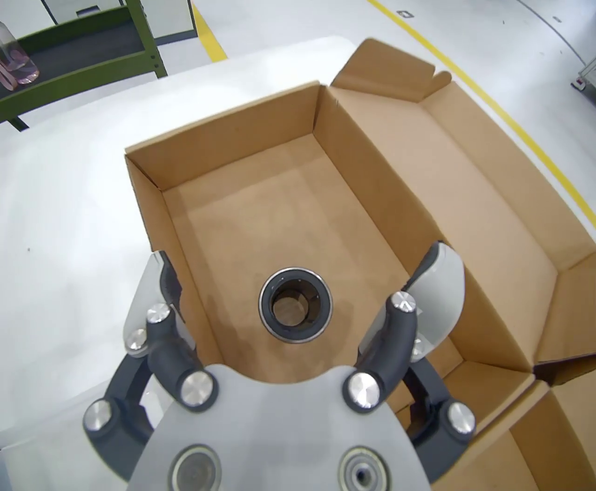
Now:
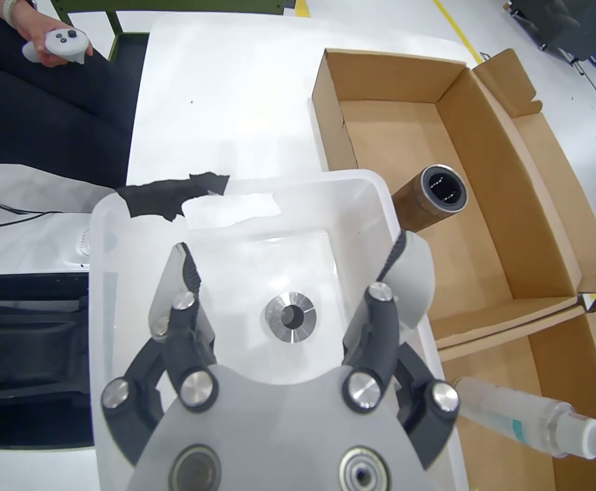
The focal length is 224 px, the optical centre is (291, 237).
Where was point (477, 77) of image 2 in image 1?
[339, 91]
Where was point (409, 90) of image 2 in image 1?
[268, 135]
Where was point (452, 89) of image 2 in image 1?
[319, 114]
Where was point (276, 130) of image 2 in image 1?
[122, 249]
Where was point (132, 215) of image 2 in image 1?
out of view
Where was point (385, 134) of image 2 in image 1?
[254, 201]
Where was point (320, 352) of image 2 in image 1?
out of view
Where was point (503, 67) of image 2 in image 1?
[369, 61]
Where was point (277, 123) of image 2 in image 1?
[123, 240]
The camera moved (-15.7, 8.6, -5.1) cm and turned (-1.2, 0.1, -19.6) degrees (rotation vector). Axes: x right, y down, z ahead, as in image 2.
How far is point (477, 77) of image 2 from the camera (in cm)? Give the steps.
Same point in image 1: (339, 91)
Lens distortion: too large to triangulate
Depth by eye ≈ 27.9 cm
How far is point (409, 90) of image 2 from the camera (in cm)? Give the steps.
Same point in image 1: (268, 135)
Lens distortion: too large to triangulate
Depth by eye ≈ 30.8 cm
